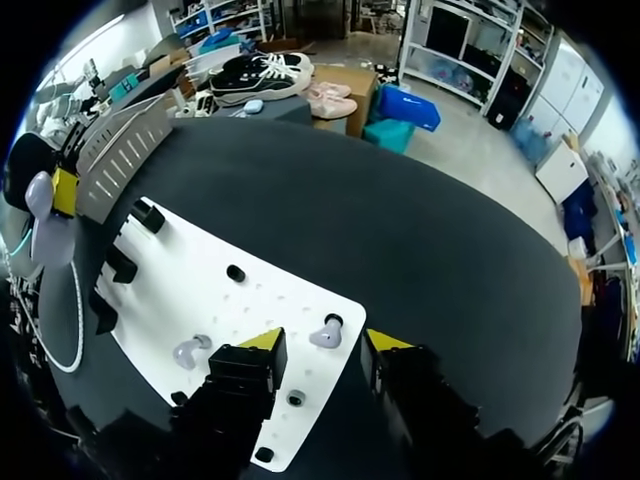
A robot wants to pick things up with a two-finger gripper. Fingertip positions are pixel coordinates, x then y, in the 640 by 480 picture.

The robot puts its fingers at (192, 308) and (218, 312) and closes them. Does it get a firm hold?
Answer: No

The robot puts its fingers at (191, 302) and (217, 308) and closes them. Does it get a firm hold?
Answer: No

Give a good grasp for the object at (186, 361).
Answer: [[172, 345], [230, 356]]

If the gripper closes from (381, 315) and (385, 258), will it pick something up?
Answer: No

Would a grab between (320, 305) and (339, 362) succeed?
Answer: Yes

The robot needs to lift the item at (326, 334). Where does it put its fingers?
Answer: [[320, 306], [332, 361]]

